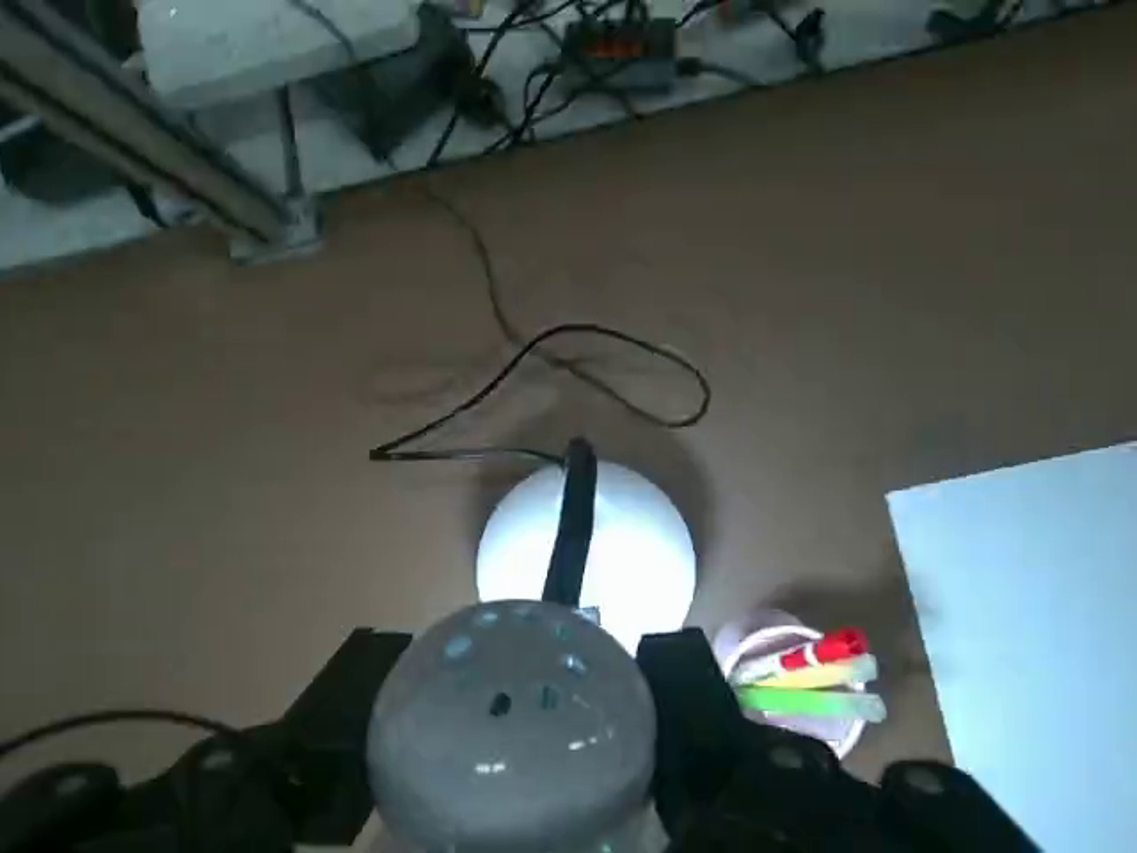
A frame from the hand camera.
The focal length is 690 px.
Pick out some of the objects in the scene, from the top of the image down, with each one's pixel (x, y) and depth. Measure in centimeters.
black power adapter: [629, 54], 56.0 cm
red marker: [844, 644], 39.1 cm
yellow marker: [862, 669], 39.7 cm
green marker: [771, 701], 46.1 cm

